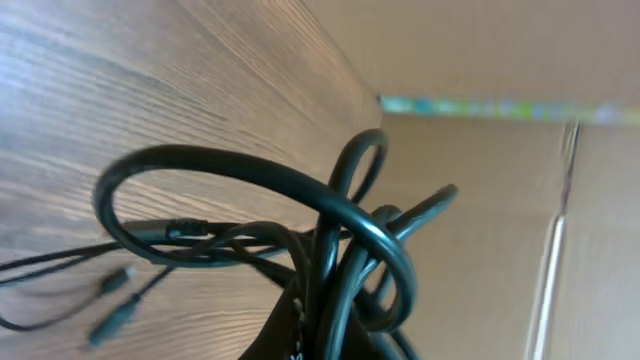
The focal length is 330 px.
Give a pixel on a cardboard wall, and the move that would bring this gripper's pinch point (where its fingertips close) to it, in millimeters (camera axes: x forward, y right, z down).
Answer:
(469, 200), offset (644, 339, 12)

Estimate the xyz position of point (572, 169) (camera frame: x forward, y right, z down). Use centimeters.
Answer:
(65.9, 51.5, -2.2)

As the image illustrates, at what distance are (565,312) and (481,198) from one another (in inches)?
10.29

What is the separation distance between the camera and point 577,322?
0.592 metres

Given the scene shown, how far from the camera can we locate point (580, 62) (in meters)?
0.535

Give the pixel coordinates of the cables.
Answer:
(251,175)

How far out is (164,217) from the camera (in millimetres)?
411

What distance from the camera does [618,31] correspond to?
0.454 metres

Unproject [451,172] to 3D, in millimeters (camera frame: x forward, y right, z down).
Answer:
(777, 312, -19)

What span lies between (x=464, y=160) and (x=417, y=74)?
0.773ft

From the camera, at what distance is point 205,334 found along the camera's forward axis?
0.493 m

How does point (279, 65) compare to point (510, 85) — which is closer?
point (279, 65)

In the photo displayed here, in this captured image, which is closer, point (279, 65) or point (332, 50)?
point (279, 65)

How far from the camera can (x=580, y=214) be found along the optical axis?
633 millimetres

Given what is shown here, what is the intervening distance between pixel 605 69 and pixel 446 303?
524 mm

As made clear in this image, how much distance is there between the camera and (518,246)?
66.9 cm

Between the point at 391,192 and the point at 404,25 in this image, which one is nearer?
the point at 404,25

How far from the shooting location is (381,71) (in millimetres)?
725

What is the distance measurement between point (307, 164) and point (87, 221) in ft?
1.268
